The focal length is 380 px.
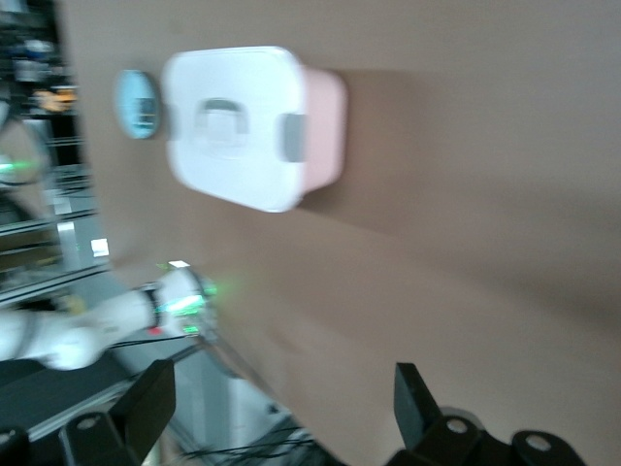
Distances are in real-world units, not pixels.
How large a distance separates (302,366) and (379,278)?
34.4 centimetres

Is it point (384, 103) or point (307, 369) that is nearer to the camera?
point (384, 103)

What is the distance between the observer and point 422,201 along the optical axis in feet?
1.919

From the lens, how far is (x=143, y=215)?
4.104ft

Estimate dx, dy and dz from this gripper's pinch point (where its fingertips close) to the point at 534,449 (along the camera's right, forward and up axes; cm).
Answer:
(6.6, -7.1, 0.6)

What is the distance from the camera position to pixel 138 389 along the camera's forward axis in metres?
0.124

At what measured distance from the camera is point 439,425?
10.6 centimetres

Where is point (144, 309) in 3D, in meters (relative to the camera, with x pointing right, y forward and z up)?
(-0.466, 1.031, -0.206)

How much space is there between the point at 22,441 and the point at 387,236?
0.580 m

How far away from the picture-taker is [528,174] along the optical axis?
481 mm

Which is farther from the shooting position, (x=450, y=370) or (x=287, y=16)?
(x=287, y=16)

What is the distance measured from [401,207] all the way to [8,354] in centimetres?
85.7

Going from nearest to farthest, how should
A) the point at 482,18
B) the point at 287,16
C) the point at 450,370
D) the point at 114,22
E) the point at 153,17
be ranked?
the point at 482,18 → the point at 450,370 → the point at 287,16 → the point at 153,17 → the point at 114,22

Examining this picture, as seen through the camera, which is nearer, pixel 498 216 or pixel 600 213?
pixel 600 213

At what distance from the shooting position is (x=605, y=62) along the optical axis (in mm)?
407

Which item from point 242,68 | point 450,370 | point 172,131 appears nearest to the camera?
point 242,68

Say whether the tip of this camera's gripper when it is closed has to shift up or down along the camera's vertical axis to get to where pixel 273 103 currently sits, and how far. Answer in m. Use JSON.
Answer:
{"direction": "up", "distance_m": 0.248}

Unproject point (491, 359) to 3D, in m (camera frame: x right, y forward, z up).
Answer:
(0.274, 0.572, -0.192)

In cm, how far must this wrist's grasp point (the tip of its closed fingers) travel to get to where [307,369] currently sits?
75.3

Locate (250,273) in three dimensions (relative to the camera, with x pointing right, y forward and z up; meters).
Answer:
(-0.154, 0.929, -0.095)

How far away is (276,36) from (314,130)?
0.832ft

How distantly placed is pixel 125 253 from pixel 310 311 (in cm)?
95.1

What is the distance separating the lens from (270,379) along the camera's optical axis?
0.985 meters

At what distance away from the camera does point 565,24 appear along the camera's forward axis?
42.2 cm

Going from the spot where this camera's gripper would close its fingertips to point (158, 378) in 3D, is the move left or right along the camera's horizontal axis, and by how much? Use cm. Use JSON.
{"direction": "left", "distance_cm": 4.5}

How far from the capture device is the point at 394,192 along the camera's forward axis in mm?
613

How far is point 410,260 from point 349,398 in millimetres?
364
